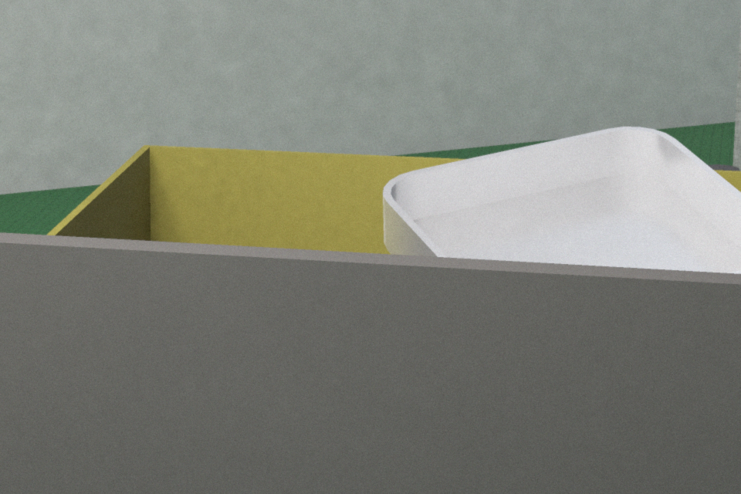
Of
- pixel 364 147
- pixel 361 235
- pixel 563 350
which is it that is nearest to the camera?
pixel 563 350

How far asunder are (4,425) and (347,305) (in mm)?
201

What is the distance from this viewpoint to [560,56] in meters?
5.696

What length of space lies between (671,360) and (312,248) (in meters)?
0.721

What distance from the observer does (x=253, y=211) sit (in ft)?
6.224

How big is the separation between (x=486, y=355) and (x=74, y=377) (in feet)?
0.721

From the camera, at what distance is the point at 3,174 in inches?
201.86

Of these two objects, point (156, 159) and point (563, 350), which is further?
point (156, 159)

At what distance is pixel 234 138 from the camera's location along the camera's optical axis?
210.85 inches

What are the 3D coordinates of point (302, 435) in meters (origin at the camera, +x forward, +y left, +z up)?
(1.249, 0.036, -0.099)

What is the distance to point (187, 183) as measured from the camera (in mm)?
1899

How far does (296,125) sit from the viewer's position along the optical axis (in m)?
5.419

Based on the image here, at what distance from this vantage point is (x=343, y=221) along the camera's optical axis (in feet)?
6.196

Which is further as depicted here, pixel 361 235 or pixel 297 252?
pixel 361 235

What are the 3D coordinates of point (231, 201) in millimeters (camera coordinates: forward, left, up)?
(1898, 110, 36)

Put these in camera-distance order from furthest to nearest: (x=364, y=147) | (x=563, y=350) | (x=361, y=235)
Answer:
(x=364, y=147)
(x=361, y=235)
(x=563, y=350)

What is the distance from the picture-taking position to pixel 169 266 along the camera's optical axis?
4.061ft

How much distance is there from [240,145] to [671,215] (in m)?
3.686

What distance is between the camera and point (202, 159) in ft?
6.207

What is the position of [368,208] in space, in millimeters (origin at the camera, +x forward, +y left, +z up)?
(1883, 2, 30)

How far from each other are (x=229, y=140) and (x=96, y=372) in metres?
4.107

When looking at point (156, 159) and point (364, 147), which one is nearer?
point (156, 159)

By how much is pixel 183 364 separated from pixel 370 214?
2.124ft
